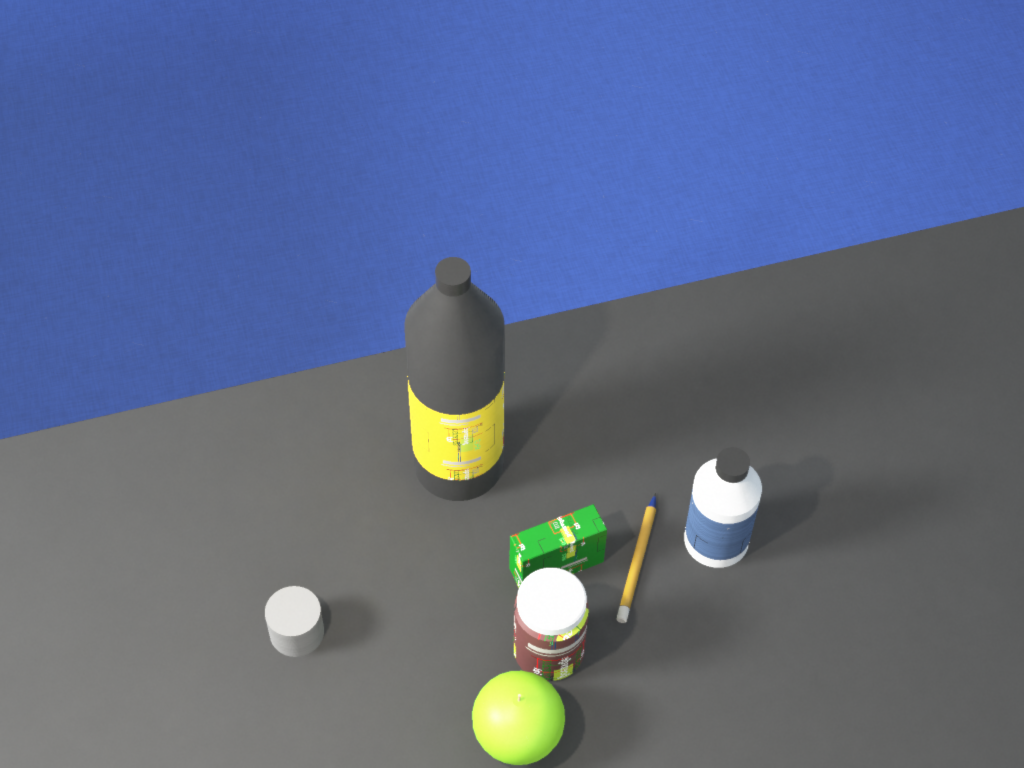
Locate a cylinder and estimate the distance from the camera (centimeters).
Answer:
(294, 621), 161.3 centimeters

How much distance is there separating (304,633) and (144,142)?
1522mm

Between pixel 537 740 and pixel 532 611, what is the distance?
110mm

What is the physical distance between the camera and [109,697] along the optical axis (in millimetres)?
1618

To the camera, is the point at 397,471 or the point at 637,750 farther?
the point at 397,471

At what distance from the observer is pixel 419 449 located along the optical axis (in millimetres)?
1689

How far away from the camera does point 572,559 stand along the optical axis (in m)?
1.67

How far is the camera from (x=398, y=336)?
2723 millimetres

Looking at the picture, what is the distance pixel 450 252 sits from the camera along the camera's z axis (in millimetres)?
2813

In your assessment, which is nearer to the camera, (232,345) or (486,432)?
(486,432)

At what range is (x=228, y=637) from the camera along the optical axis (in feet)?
5.42

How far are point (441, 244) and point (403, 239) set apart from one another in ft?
0.20

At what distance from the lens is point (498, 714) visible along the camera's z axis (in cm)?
153.7

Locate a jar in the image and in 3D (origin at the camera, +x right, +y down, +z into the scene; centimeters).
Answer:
(550,623), at (3.3, 20.7, 154.3)

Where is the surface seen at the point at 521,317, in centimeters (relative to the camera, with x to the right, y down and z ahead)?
(1.5, -10.2, 274.5)

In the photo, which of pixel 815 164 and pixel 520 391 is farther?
pixel 815 164

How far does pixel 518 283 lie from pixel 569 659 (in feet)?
4.10

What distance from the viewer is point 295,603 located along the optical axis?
5.326ft

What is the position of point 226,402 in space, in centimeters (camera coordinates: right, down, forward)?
(-28.7, 1.9, 179.5)
